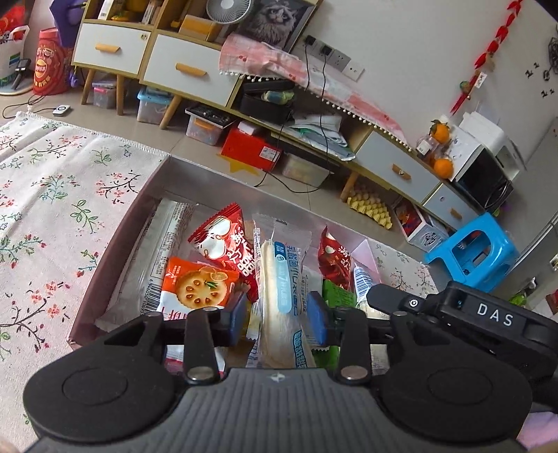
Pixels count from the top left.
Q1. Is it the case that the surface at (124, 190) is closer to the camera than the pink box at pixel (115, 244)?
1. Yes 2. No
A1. 2

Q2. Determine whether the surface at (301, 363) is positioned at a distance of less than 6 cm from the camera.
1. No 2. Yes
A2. 1

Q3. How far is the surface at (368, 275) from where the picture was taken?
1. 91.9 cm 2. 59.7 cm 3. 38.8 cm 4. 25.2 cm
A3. 4

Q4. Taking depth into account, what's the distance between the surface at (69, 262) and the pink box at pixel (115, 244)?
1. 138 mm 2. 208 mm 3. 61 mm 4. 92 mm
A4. 3

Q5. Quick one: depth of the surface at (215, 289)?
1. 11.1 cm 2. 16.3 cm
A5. 2

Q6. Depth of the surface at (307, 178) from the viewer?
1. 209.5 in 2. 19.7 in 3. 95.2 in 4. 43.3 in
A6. 4

